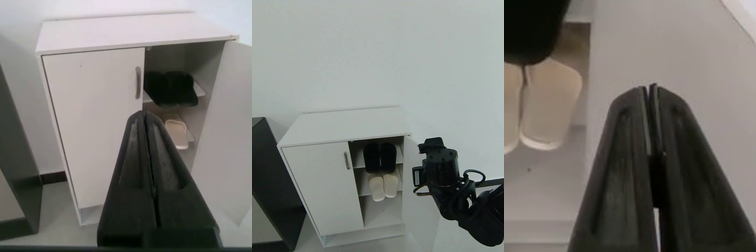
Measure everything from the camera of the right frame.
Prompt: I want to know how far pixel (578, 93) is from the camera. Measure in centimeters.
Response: Roughly 73.8 cm from the viewpoint.

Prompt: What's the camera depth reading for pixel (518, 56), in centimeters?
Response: Roughly 52.7 cm from the viewpoint.

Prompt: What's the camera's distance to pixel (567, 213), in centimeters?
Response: Estimated at 91.5 cm.

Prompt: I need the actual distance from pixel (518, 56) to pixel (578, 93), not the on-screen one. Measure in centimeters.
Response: 21.7 cm or so.

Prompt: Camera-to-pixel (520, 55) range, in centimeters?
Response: Approximately 52.7 cm.

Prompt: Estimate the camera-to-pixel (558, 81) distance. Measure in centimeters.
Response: Its depth is about 74.2 cm.

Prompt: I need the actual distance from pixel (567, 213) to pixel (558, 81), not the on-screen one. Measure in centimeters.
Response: ~30.1 cm

